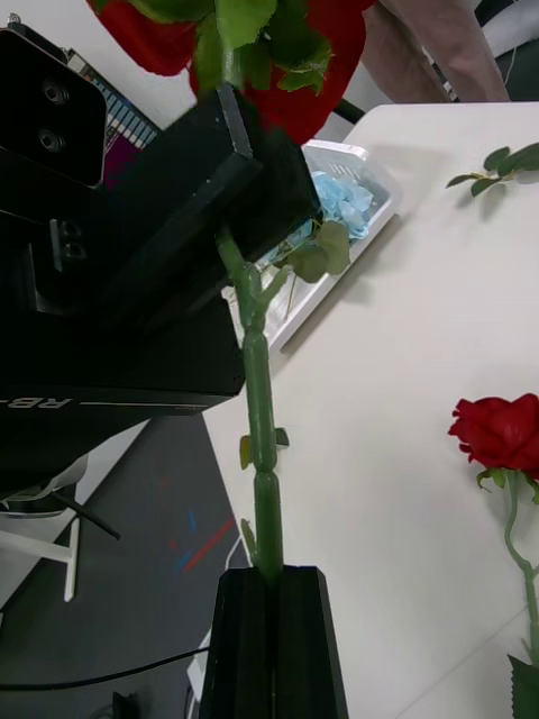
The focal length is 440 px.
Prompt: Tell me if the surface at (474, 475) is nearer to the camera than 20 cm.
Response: No

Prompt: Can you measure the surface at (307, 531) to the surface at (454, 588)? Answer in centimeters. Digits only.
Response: 19.7

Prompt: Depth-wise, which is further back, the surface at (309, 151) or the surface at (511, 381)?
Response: surface at (309, 151)

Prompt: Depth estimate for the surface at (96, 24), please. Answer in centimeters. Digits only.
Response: 186.4

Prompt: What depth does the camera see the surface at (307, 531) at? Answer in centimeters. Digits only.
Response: 55.2

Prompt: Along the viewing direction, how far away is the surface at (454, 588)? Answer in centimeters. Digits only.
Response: 39.4

